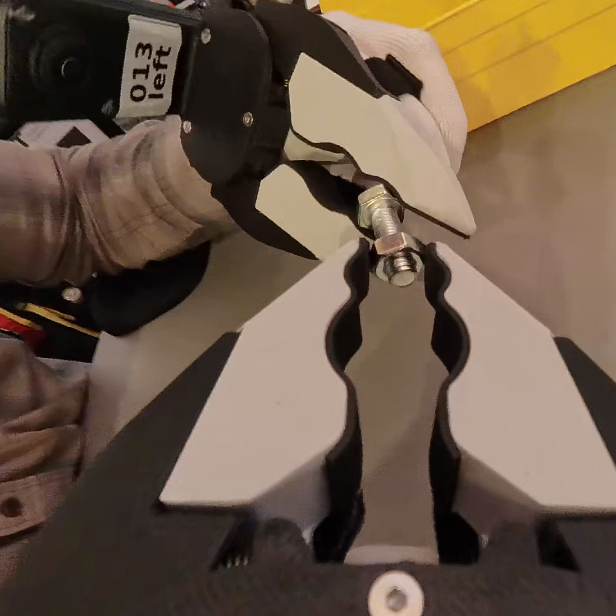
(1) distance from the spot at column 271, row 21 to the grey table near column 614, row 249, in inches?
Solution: 8.7 in.
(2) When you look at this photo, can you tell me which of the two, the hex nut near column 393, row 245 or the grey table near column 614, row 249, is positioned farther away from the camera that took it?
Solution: The grey table.
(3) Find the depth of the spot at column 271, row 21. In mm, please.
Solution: 179 mm.
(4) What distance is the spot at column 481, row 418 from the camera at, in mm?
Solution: 72 mm.
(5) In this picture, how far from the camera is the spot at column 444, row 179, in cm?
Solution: 14.6 cm.
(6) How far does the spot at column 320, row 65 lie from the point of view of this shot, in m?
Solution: 0.166 m.
